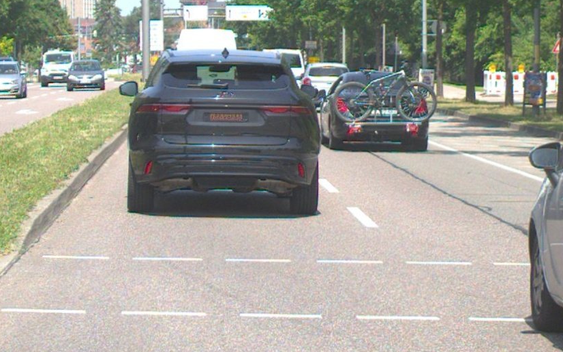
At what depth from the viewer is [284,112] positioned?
22.2 m

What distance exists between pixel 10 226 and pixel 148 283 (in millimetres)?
2832

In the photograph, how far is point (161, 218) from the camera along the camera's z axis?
2200 centimetres

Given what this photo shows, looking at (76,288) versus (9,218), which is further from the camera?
(9,218)

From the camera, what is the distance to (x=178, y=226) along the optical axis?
833 inches

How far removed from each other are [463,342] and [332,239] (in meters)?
7.10

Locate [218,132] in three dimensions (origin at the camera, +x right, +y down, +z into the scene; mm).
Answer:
(-598, -414, 22212)

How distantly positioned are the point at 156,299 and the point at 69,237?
186 inches

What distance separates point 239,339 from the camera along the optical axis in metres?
12.8

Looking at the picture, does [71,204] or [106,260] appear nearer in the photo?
[106,260]

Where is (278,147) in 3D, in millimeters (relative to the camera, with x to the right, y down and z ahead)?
(-30, -274, 22284)

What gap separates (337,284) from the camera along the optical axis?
15835mm

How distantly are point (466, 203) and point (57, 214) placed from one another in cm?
642

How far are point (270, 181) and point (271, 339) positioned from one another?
9674 mm

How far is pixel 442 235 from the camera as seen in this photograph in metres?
20.7

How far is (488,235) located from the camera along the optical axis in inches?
821

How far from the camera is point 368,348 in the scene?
12.7 m

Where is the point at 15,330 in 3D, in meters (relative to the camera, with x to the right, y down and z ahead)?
(-1.47, 0.85, 12.94)

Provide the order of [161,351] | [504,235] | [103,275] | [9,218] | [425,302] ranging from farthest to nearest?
[504,235]
[9,218]
[103,275]
[425,302]
[161,351]

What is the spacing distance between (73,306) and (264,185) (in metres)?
8.41

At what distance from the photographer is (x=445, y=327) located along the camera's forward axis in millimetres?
13709

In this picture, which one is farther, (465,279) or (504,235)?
(504,235)

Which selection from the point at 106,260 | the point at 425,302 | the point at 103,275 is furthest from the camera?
the point at 106,260
